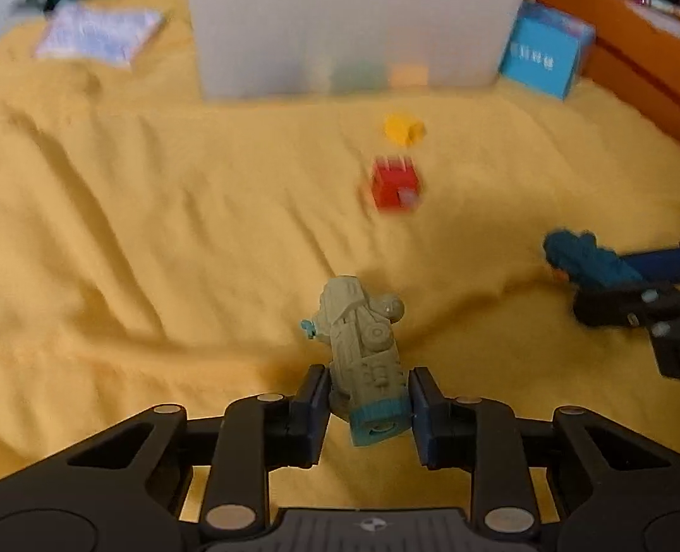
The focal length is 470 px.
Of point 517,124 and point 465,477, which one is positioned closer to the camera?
point 465,477

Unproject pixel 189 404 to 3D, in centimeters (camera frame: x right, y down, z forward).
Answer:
(-5.8, 4.9, 17.0)

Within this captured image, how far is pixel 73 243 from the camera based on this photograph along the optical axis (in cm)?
21.3

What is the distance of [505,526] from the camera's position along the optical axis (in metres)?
0.057

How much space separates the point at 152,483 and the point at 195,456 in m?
0.023

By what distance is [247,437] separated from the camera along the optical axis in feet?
0.284

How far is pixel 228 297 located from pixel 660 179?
30.9cm

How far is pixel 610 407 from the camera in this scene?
0.173 meters

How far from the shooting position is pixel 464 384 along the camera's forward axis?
0.180 m

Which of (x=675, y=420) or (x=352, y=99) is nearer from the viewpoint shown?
(x=675, y=420)

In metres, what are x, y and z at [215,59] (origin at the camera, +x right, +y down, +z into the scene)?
(-0.087, -0.147, 0.290)

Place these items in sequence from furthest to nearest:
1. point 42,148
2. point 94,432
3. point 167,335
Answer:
point 42,148 > point 167,335 > point 94,432

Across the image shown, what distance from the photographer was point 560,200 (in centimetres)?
26.5

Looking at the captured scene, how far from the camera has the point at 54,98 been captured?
299mm

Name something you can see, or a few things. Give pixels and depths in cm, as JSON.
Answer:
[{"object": "grey-green toy", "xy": [363, 353], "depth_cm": 15.3}, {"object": "white bin", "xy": [349, 7], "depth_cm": 27.8}]

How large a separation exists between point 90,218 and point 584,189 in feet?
0.973

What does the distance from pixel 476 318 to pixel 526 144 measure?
0.549 feet

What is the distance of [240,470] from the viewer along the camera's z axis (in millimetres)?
75
